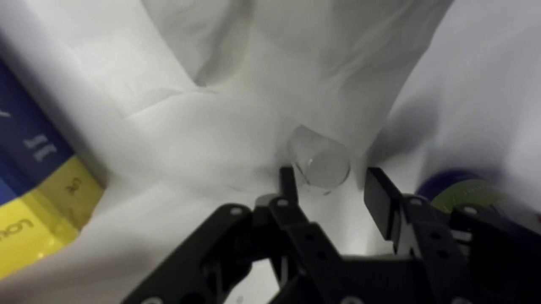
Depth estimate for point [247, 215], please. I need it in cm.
approx. 11.7 cm
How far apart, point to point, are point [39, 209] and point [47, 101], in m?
approx. 0.052 m
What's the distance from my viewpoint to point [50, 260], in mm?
approx. 169 mm
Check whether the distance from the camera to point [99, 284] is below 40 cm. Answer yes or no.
yes
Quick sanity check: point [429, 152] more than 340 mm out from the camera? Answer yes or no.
no
